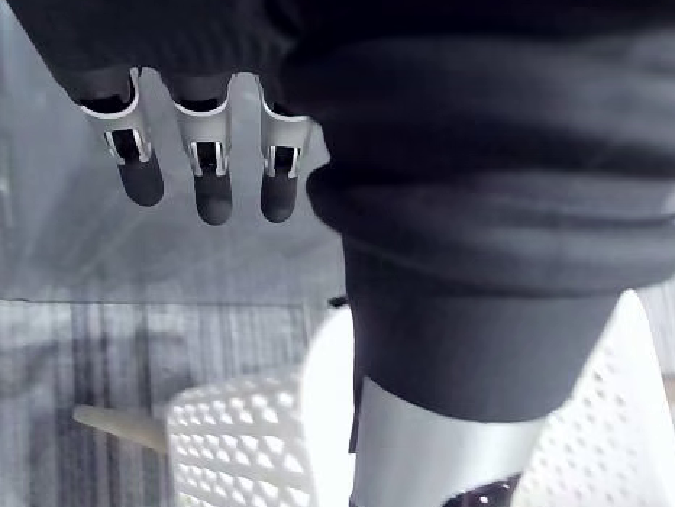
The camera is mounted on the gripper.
(1) Is the separation between pixel 94,336 and the camera under 1000 mm? Write 1 for yes and 0 for no.
Solution: 1
(2) I want to know how far pixel 629,397 is from the camera. Give it in mm. Reply in plain English.
Solution: Pixel 629,397 appears at a camera distance of 279 mm.
(3) Give me the depth of pixel 645,238. Give it in mm. Reply in plain English.
Solution: Measured from the camera, pixel 645,238 is 58 mm away.
(4) depth of pixel 78,286
Give it in mm. Reply in plain English.
Solution: The estimated depth of pixel 78,286 from the camera is 521 mm.
(5) What's the depth to pixel 341,135? Give it in mm. Reply in plain English.
Solution: In camera coordinates, pixel 341,135 has a depth of 63 mm.
(6) Next, the distance between pixel 645,238 and pixel 629,397. Give it in mm. Reply in plain English.
Solution: The vector from pixel 645,238 to pixel 629,397 has a length of 276 mm.
(7) Estimate how far from the lens pixel 288,26 is. Give it in mm. Reply in plain English.
Solution: Pixel 288,26 sits 62 mm from the camera.
